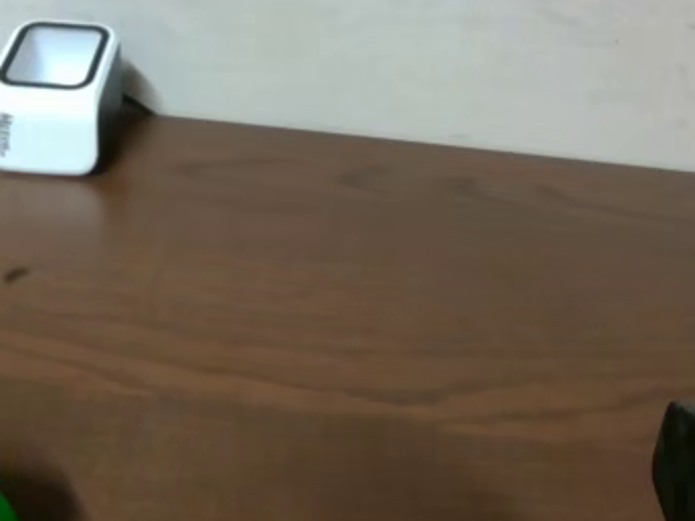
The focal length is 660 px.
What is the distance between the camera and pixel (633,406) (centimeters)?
Its depth is about 35.3 cm.

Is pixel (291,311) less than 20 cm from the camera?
no

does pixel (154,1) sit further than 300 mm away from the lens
yes

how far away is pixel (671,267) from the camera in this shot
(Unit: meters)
About 0.474 m.

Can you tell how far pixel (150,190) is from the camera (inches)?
Approximately 19.0 in.

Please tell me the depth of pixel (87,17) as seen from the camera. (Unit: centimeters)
55.4 cm from the camera.

